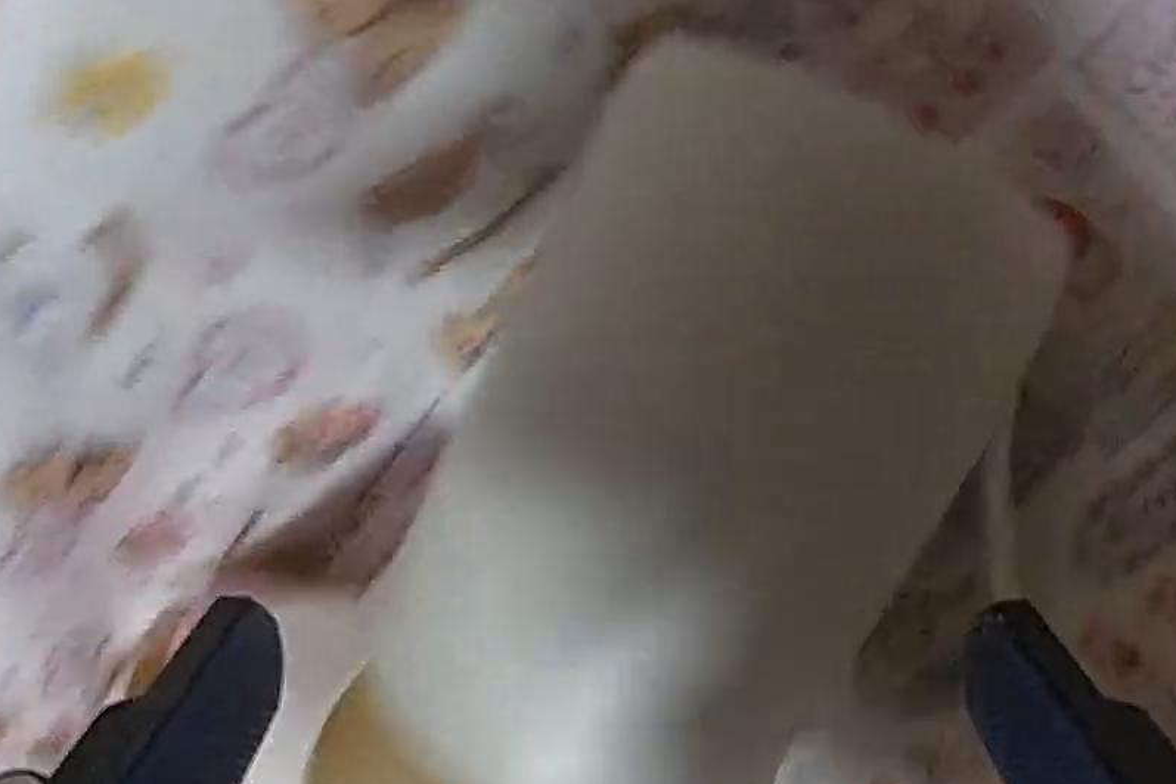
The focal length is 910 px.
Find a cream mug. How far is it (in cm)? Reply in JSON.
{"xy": [719, 440], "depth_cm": 11.7}
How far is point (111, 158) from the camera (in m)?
0.133
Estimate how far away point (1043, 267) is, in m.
0.124
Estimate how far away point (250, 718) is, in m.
0.105
